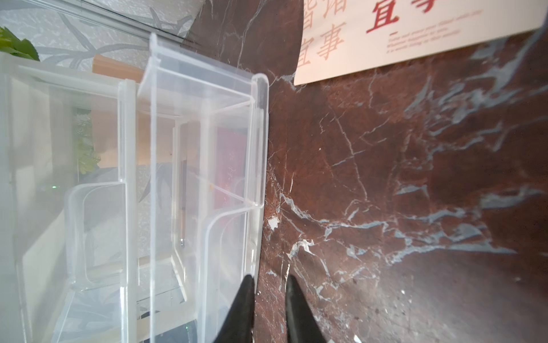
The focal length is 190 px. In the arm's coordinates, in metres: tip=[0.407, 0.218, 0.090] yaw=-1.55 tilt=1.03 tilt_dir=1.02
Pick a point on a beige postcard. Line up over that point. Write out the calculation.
Beige postcard: at (358, 35)
Where the gripper would land: (359, 248)
Offset right in the picture ≈ 0.004 m
Offset up in the picture ≈ 0.144 m
Picture right, in the arm's axes = (cos(yaw), sin(yaw)) = (cos(-1.55), sin(-1.55)) = (0.021, -1.000)
Picture up, in the arm's axes = (-sin(yaw), cos(yaw)) = (1.000, 0.021)
Move = offset right × picture right + offset up × picture up = 0.004 × (0.021, -1.000) + 0.144 × (1.000, 0.021) = (0.144, -0.001) m
New position = tip + move = (0.407, 0.218) + (0.144, -0.001) = (0.551, 0.217) m
Distance to move = √(0.144² + (-0.001)²) = 0.144 m
Lined up before the move (within 0.02 m)? 0.144 ≥ 0.02, so no
